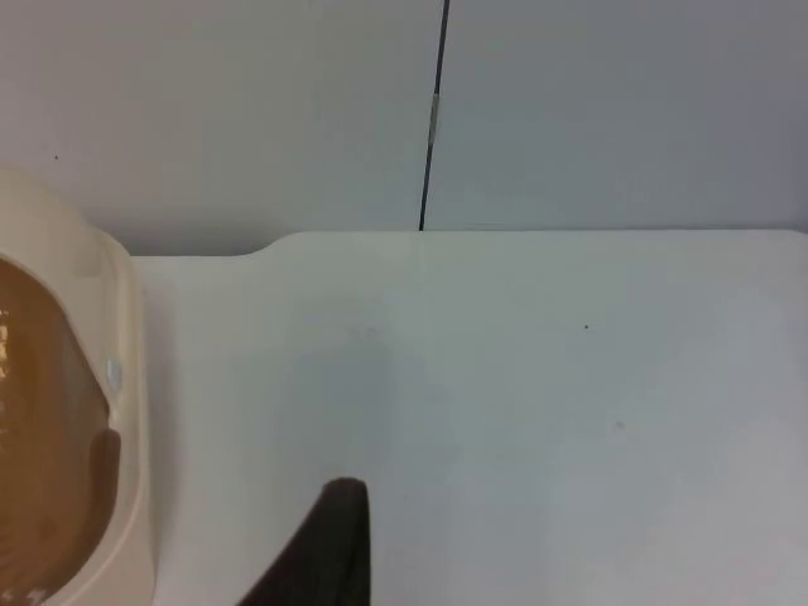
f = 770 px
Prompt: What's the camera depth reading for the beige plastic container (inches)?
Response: Looks like 15.5 in.

